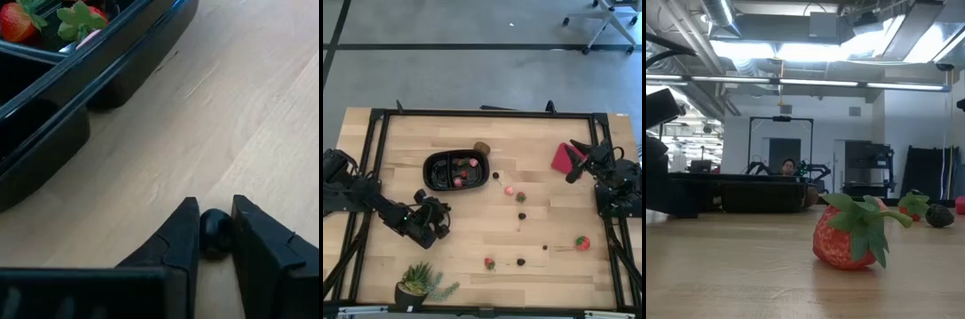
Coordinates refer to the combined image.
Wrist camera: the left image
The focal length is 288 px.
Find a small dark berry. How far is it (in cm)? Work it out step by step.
Location: (214, 234)
Edge pixels: (214, 260), (216, 210)
Apparent size = sqrt((216 - 214)^2 + (260 - 210)^2) = 50 px
Real size ≈ 1.6 cm
Depth = focal length * real size / apparent size = 288 * 1.6 / 50 = 9.2 cm
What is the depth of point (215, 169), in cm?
10.7
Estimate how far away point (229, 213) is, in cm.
9.7
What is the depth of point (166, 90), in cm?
13.2
